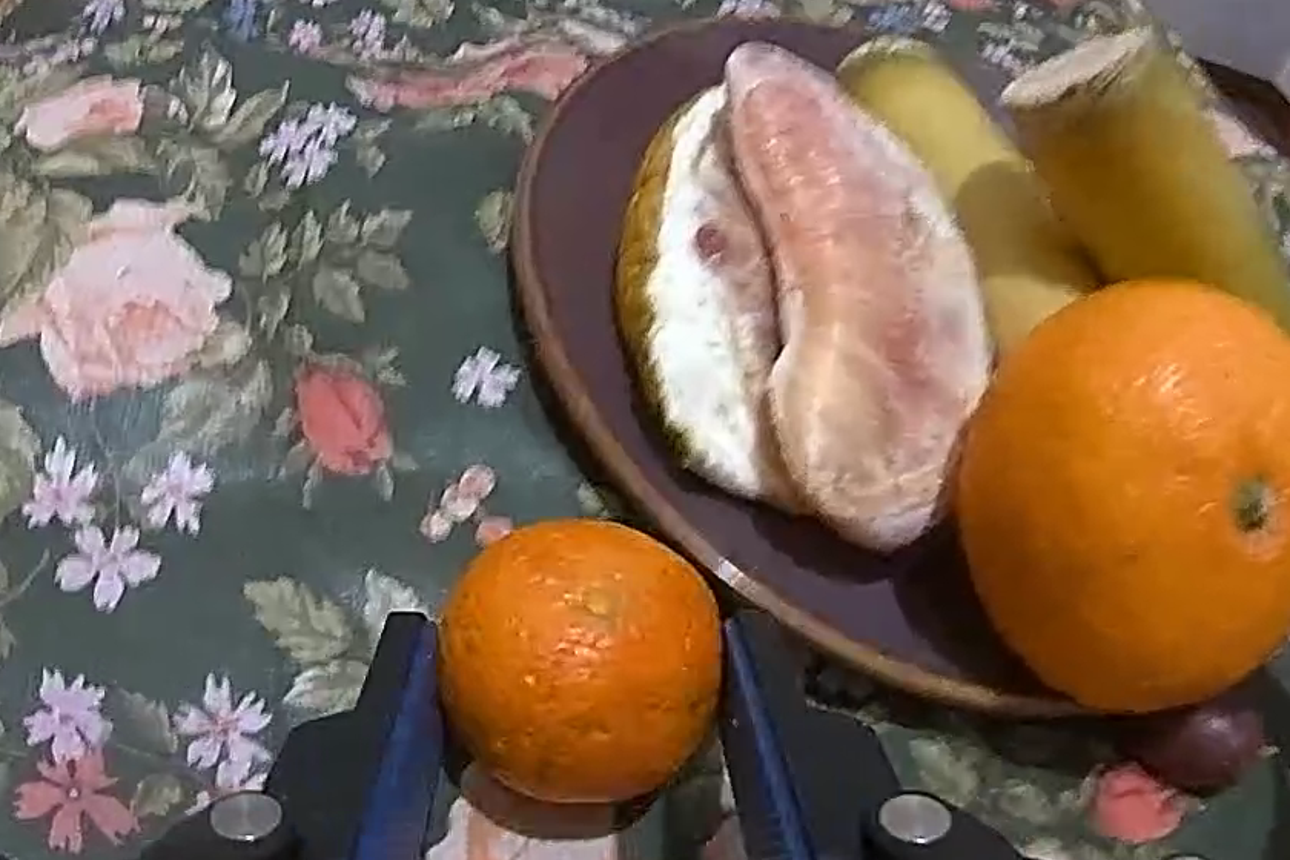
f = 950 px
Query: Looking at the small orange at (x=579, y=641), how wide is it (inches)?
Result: 1.4
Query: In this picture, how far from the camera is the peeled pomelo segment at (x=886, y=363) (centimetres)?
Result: 15.7
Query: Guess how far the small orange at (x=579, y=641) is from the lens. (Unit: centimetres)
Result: 10.8
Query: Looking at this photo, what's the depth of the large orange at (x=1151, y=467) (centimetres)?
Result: 10.9
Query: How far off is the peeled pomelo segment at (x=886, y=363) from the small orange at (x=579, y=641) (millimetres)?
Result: 79
